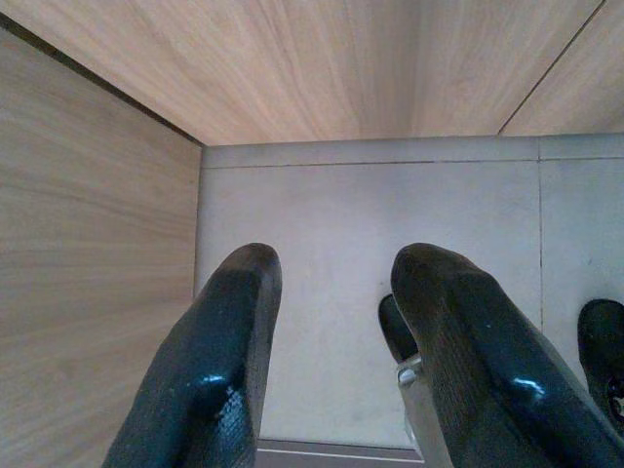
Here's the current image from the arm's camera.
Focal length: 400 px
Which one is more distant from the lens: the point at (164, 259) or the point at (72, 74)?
the point at (164, 259)
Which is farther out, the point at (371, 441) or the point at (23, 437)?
the point at (371, 441)
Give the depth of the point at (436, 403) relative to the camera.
0.078 meters
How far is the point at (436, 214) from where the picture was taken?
0.669 meters
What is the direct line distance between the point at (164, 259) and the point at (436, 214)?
0.447 meters
